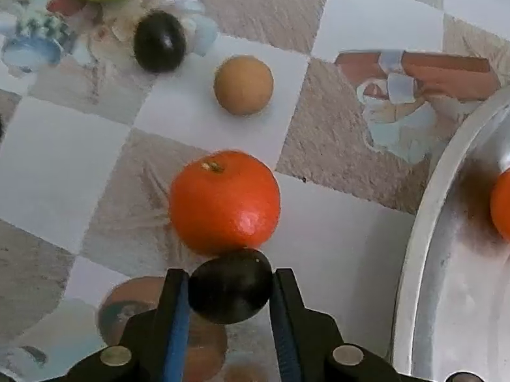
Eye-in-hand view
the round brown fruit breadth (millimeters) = 25
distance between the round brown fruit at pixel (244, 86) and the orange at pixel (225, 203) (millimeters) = 56
